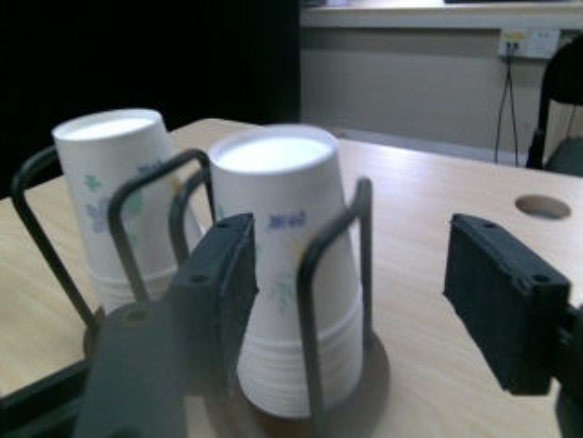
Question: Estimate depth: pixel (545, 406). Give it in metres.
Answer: 0.203 metres

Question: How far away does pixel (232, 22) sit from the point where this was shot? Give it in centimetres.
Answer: 123.1 centimetres

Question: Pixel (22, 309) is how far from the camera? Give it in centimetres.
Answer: 31.7 centimetres

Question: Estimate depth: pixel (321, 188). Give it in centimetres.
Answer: 15.6 centimetres

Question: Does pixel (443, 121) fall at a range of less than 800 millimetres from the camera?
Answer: no

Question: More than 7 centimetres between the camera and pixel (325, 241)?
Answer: yes

